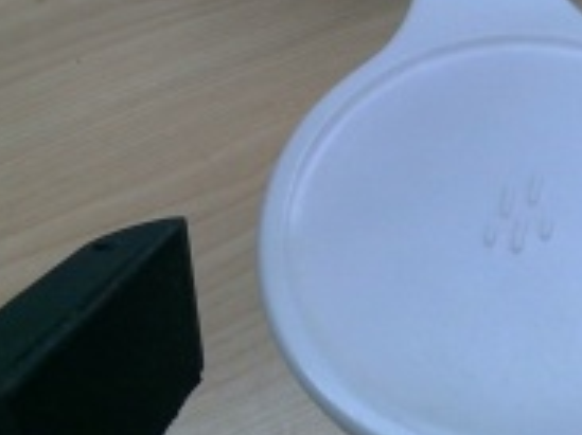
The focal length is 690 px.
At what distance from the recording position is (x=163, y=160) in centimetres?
27.7

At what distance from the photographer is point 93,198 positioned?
0.27 meters

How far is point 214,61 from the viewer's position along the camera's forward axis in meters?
0.30

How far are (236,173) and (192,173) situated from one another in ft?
0.06

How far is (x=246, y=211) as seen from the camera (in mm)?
257

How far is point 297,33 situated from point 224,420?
0.16 metres

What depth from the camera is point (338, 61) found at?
278mm

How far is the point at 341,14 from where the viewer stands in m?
0.29

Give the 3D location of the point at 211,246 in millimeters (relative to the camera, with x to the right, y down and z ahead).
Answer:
(-26, 10, 252)

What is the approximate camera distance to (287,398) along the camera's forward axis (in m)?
0.21

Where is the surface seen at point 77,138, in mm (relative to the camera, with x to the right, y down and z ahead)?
(-80, -31, 293)

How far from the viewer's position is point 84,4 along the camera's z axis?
33.6 cm

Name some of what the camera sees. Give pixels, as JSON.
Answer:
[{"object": "white-lidded jar", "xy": [526, 261]}]
